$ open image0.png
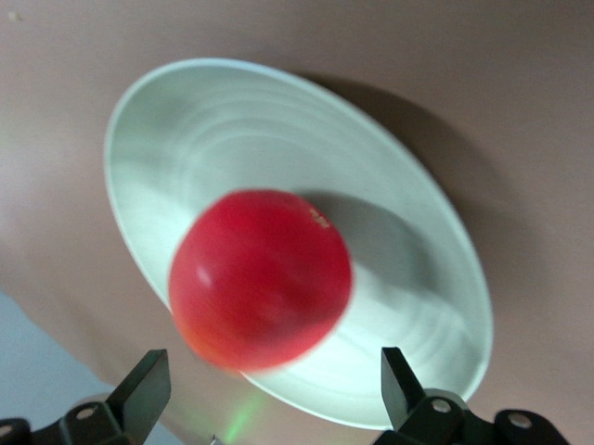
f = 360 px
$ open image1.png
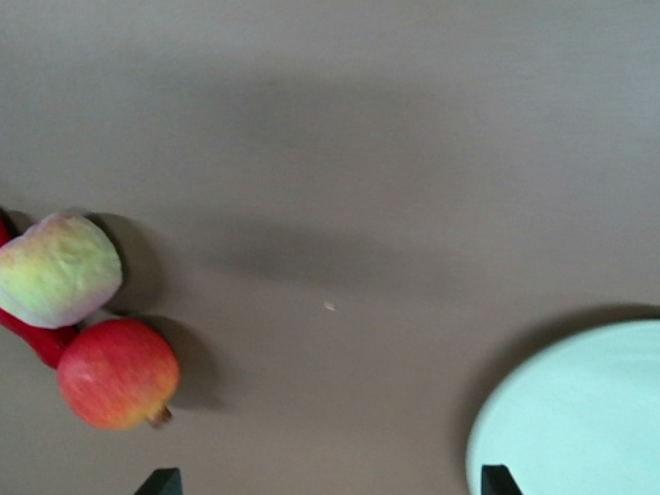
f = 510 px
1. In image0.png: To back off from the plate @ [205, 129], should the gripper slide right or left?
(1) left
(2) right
2
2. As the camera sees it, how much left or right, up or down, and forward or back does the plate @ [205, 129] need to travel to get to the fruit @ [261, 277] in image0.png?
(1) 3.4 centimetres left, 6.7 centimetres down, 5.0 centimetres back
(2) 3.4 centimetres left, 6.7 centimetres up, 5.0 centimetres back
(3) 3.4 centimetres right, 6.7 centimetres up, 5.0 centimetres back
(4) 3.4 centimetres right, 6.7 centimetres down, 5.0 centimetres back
4
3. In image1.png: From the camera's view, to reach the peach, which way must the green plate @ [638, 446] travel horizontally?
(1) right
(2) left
2
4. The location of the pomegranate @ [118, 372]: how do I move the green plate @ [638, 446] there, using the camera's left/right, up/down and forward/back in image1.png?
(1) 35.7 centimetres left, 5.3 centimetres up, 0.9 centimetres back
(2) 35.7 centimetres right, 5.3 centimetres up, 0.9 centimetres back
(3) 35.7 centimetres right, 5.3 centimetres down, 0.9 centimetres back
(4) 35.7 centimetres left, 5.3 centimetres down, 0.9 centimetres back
1
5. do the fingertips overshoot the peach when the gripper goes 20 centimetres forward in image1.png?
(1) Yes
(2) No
1
